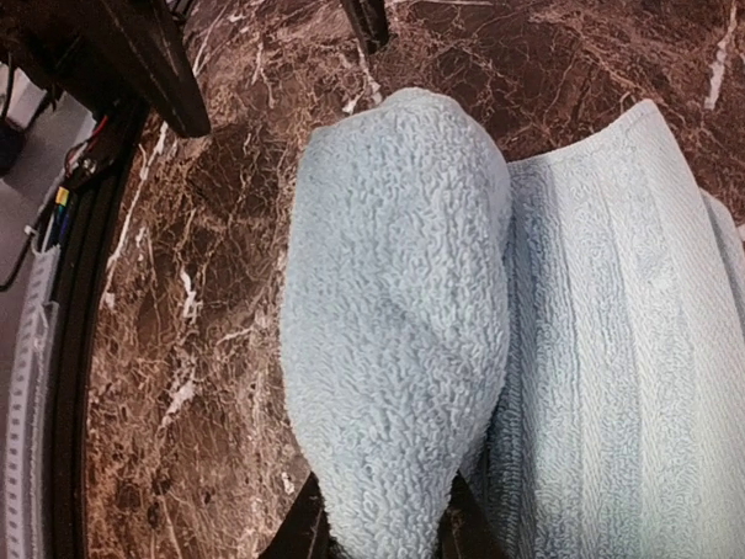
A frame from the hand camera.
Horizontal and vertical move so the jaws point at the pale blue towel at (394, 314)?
Shift it 2 mm right and 45 mm up.

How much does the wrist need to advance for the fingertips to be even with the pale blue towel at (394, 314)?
The pale blue towel at (394, 314) is 5 mm ahead.

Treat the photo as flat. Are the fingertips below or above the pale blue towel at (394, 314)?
In the photo, the fingertips are below the pale blue towel at (394, 314).

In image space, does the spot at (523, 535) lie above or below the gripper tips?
The spot at (523, 535) appears below the gripper tips in the photo.

